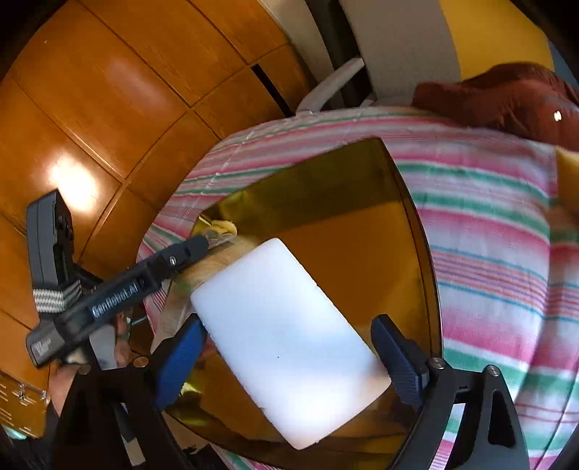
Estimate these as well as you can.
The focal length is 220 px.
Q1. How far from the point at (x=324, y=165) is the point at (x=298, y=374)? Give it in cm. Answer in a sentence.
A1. The vector from the point at (x=298, y=374) to the point at (x=324, y=165) has a length of 20.3 centimetres.

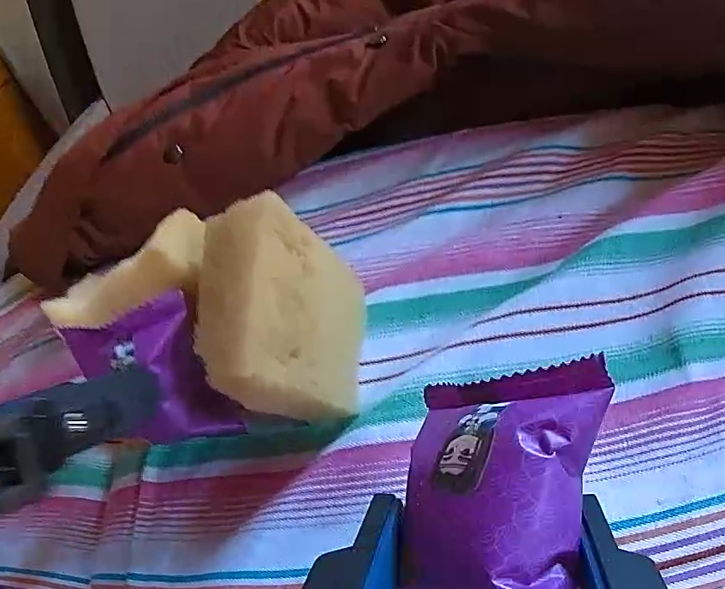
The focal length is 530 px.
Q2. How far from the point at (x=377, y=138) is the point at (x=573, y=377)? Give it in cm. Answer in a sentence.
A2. The vector from the point at (x=573, y=377) to the point at (x=377, y=138) has a length of 21.2 centimetres.

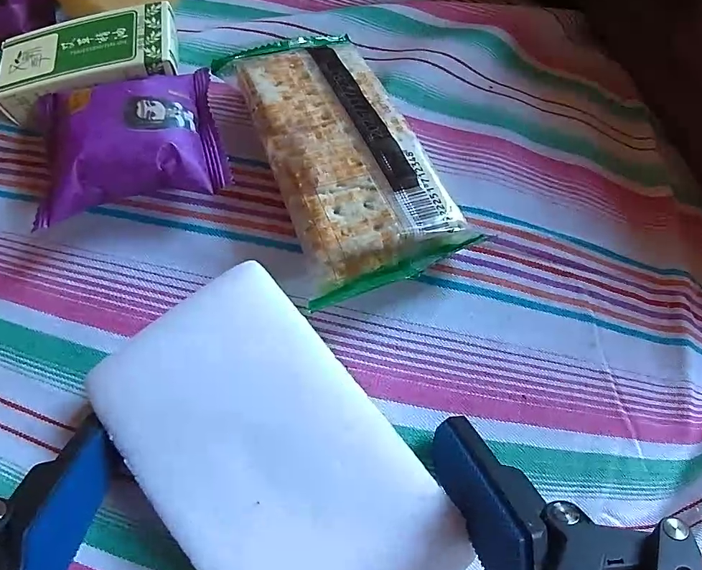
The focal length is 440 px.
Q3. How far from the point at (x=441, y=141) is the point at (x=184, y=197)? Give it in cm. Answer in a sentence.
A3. The vector from the point at (x=184, y=197) to the point at (x=441, y=141) has a length of 9.7 centimetres.

